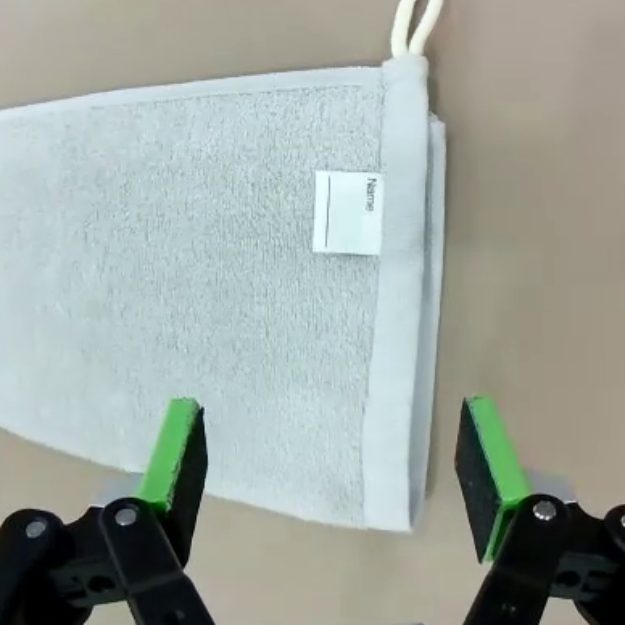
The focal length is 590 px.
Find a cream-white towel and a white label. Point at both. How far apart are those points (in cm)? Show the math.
Cream-white towel: at (149, 276), depth ≈ 26.4 cm
White label: at (343, 213), depth ≈ 22.6 cm
Offset across the image ≈ 9.1 cm
Depth offset = 26.4 - 22.6 = 3.8 cm
Total distance = sqrt(offset across the image^2 + depth offset^2) = sqrt(9.1^2 + 3.8^2) = 9.9 cm
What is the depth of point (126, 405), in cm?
28.0
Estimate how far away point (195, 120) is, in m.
0.245
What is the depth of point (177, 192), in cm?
25.3
